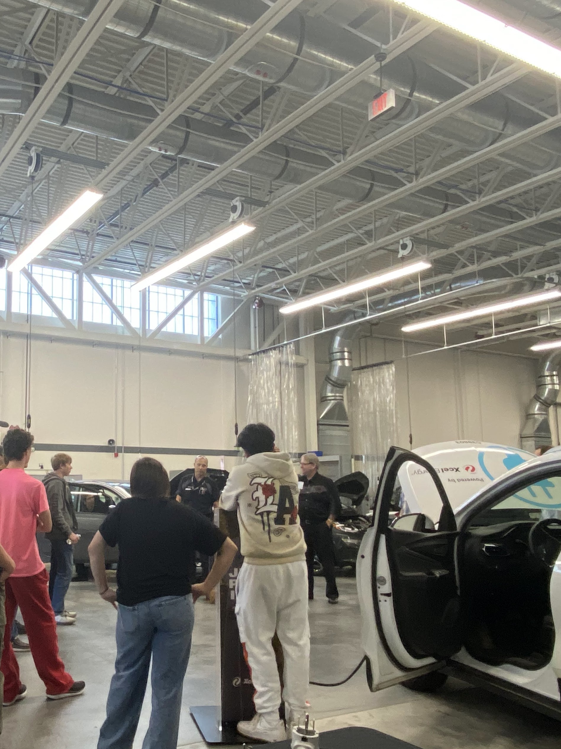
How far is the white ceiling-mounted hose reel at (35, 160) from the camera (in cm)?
910.9
